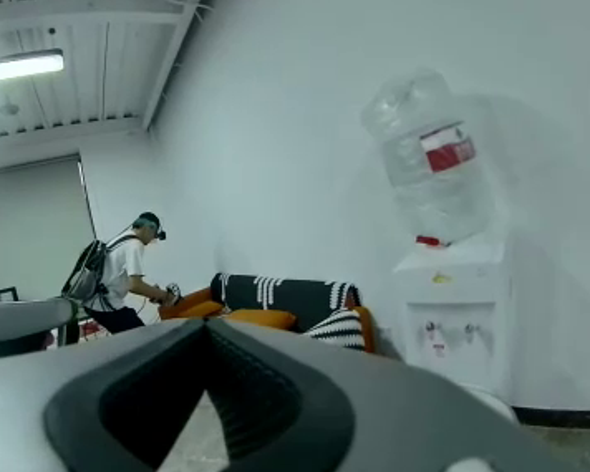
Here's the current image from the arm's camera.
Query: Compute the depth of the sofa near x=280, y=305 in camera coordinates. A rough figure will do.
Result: roughly 1.6 metres
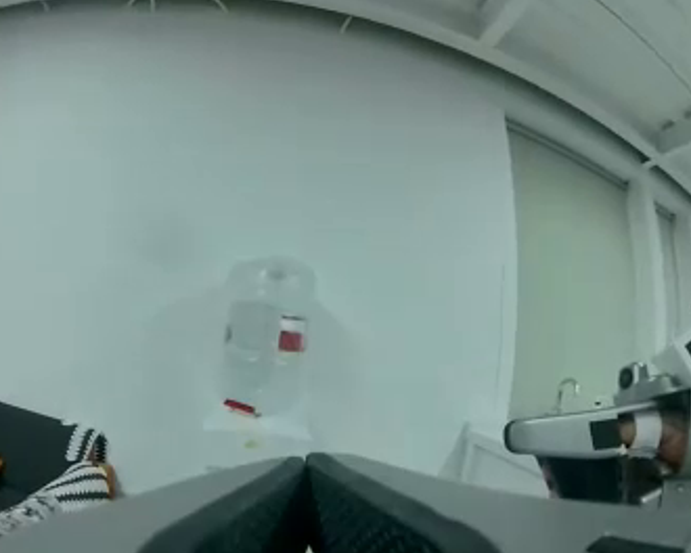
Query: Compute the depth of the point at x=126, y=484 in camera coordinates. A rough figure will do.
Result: roughly 0.8 metres
